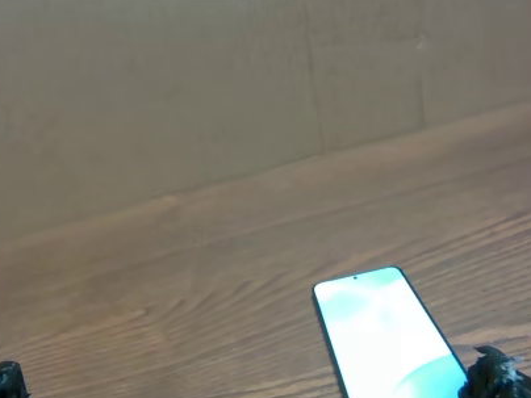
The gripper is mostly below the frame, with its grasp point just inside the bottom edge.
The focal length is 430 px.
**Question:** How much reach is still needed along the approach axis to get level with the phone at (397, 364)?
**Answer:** Around 5.5 in.

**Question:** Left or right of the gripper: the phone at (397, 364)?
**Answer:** Right.

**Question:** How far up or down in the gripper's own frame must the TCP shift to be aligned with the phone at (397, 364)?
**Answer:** Down: 5.0 in.

